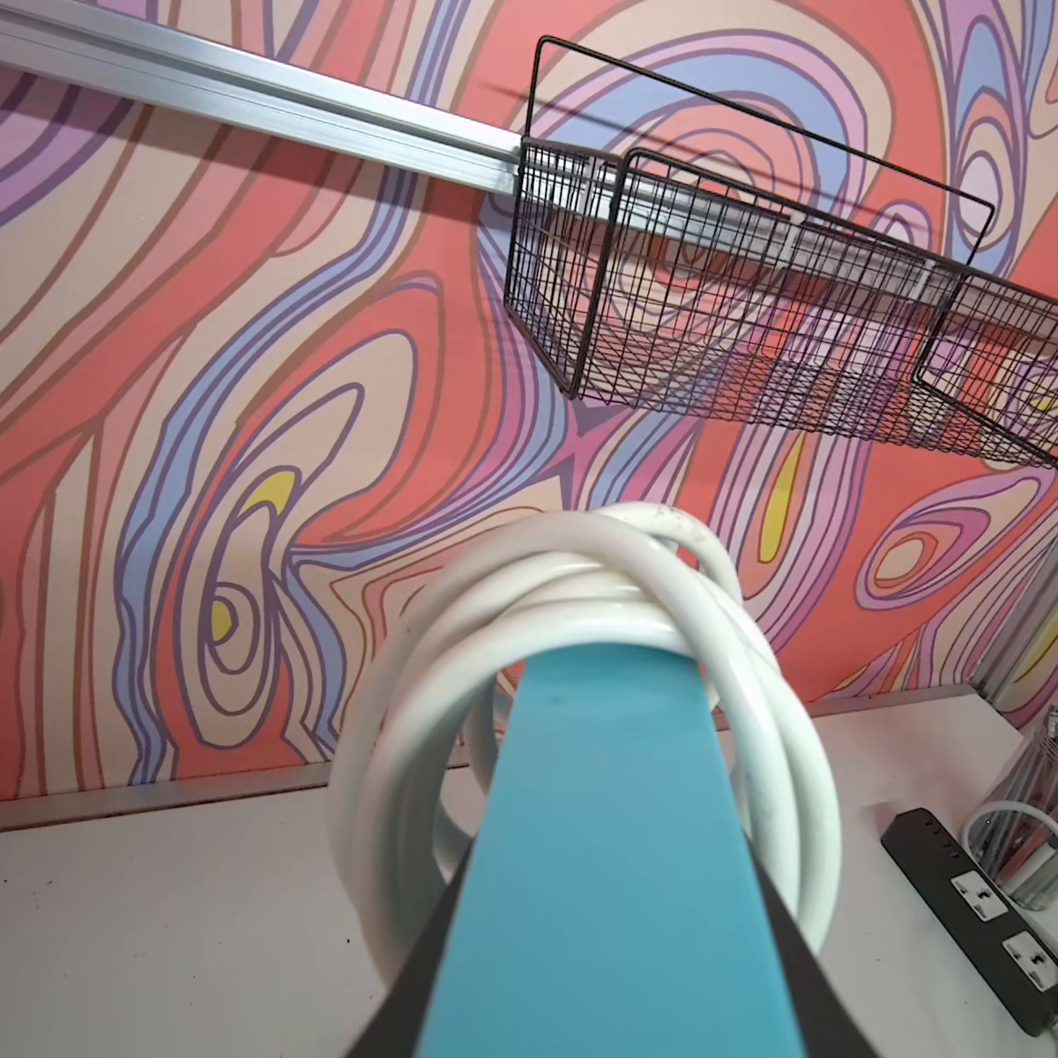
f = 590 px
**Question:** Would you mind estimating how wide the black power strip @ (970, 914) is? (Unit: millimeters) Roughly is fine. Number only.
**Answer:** 59

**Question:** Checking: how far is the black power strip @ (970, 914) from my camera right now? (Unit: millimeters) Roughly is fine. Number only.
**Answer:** 493

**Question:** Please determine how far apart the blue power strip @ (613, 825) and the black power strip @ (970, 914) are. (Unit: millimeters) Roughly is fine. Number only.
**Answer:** 589

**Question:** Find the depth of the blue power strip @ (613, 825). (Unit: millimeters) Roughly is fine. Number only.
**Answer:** 71

